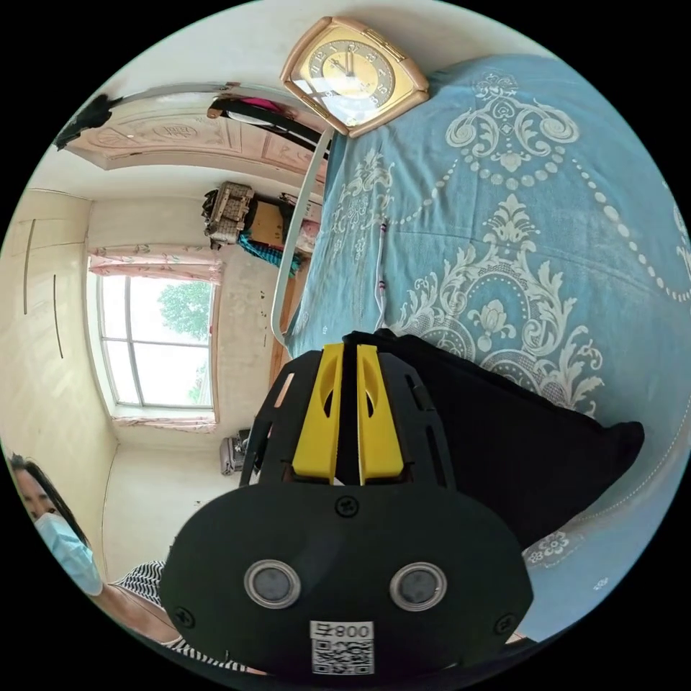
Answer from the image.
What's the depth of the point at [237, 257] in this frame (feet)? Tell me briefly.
The depth is 10.0 ft.
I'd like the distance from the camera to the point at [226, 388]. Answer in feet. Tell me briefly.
Roughly 13.0 ft.
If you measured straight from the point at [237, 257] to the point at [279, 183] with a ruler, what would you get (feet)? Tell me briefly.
Approximately 5.8 ft.
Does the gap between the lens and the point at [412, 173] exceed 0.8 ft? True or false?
True.
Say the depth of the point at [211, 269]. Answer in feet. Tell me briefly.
Roughly 9.3 ft.
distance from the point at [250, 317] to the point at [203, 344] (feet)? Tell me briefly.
~4.0 ft
